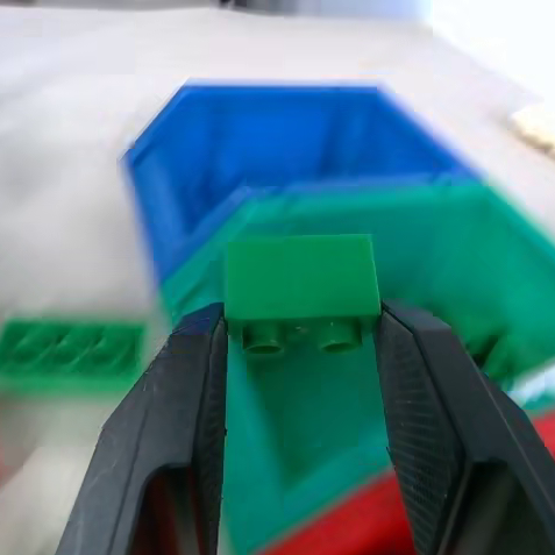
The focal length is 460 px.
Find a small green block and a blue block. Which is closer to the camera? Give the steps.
Small green block: at (292, 287), depth: about 9.5 cm
Blue block: at (222, 146), depth: about 29.1 cm
Depths: 9.5 < 29.1
Closer to the camera: small green block
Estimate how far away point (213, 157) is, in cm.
29.3
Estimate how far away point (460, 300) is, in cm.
25.4
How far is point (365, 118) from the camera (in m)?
0.32
